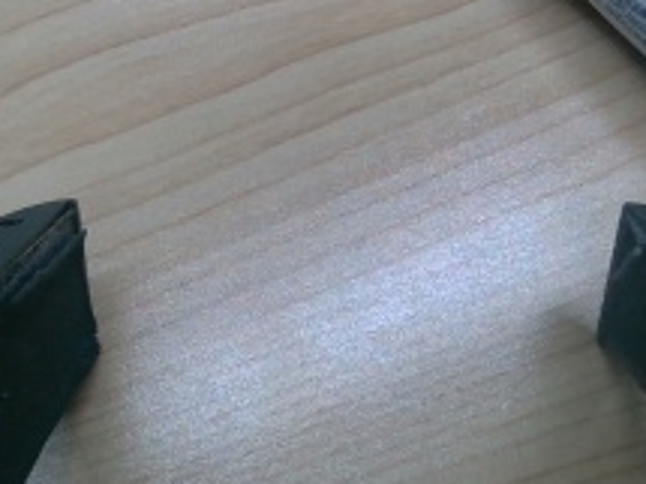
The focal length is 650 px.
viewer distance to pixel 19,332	72 millimetres
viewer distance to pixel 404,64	129 millimetres
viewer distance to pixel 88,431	97 millimetres
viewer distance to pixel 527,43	132 millimetres
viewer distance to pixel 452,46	131 millimetres
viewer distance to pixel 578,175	119 millimetres
